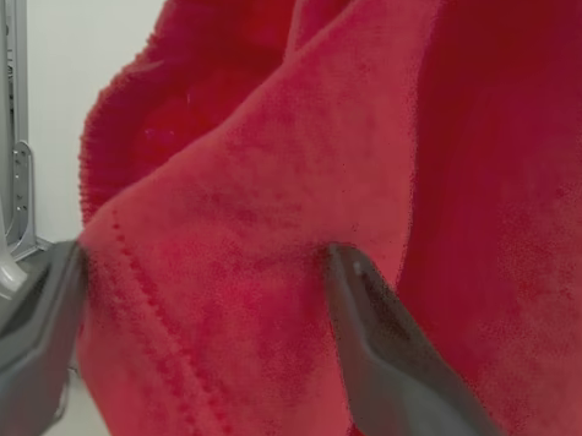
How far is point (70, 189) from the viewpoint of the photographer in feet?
2.986

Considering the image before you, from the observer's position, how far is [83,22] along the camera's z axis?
2.604 ft

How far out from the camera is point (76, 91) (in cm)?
83.8

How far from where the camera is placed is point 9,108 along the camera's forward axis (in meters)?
0.864

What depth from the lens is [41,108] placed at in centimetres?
87.4

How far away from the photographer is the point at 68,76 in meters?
0.837

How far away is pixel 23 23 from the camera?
2.708ft
